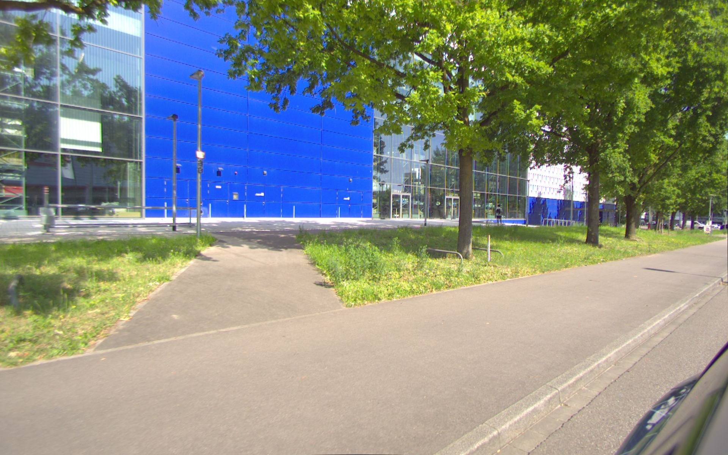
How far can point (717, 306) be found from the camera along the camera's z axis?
7055 millimetres

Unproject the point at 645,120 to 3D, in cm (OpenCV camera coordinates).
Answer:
(1169, -404, 1533)

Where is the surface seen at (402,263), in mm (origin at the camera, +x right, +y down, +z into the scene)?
(979, 892, 8582)

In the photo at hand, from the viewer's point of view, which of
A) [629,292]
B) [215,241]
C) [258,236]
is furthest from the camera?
[258,236]

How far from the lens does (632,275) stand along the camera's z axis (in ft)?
31.5

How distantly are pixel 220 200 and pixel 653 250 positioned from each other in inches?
887

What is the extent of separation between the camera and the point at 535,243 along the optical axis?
16.3m

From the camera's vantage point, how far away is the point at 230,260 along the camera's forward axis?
827cm

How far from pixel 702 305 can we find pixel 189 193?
855 inches

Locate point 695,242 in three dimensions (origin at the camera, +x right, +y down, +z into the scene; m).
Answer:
(22.41, 1.22, 25.10)

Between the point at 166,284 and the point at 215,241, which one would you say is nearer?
the point at 166,284

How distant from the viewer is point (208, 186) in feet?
72.3

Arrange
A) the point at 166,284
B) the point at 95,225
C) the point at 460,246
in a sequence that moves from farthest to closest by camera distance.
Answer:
1. the point at 95,225
2. the point at 460,246
3. the point at 166,284

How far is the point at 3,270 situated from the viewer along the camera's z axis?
6.09 m

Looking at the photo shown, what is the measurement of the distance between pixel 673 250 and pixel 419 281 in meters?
18.5

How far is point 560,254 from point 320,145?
60.0 ft

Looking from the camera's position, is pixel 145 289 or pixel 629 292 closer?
pixel 145 289

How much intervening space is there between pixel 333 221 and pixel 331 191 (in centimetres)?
490

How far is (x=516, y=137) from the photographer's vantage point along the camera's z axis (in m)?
23.6

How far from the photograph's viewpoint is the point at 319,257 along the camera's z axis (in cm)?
827

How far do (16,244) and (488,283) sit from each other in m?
10.1

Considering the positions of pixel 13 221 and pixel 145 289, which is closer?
pixel 145 289

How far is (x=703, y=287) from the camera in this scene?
27.8 feet
